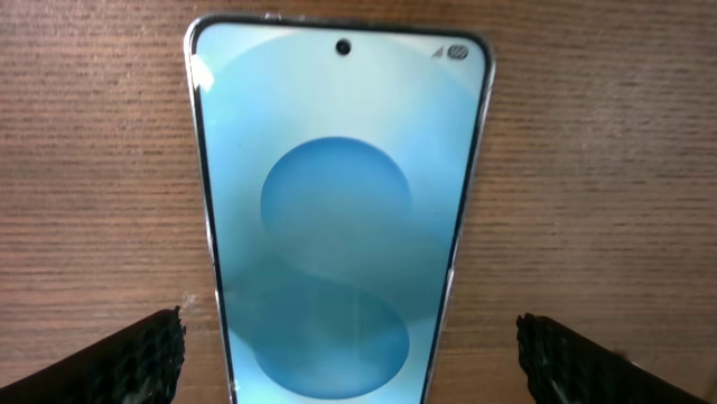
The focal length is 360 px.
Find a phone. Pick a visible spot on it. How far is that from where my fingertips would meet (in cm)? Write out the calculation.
Where the fingertips would meet: pixel (355, 332), depth ≈ 9.5 cm
Phone: pixel (340, 106), depth ≈ 9.3 cm
Forward = object depth - fingertip depth = 9.3 - 9.5 = -0.2 cm
Right of the fingertips ≈ -0.4 cm
Down from the fingertips ≈ -5.9 cm
Distance = √(forward² + right² + down²) = √((-0.2)² + (-0.4)² + (-5.9)²) = 5.9 cm
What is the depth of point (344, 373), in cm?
13.0
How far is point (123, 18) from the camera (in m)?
0.089
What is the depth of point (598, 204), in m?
0.118
